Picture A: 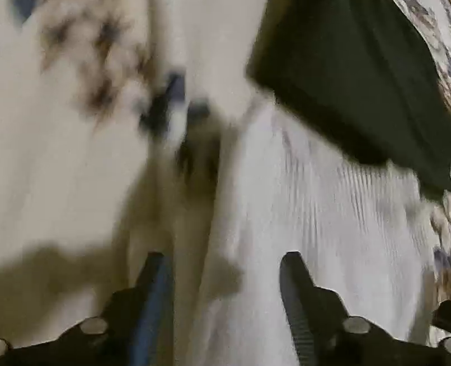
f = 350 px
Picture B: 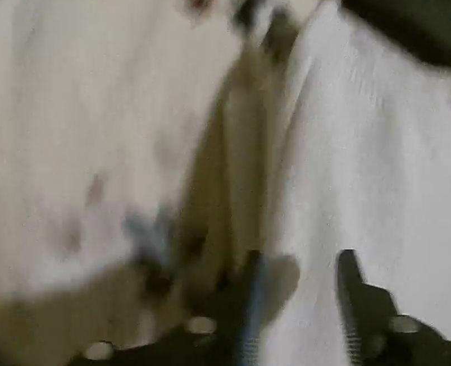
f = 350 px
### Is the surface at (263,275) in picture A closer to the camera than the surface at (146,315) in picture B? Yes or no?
no

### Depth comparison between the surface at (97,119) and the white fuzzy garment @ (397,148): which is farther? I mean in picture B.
the white fuzzy garment @ (397,148)

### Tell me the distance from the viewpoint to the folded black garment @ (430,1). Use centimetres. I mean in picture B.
26.3cm

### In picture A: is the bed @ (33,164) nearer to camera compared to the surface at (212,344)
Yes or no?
yes

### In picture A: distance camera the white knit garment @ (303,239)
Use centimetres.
23.6cm

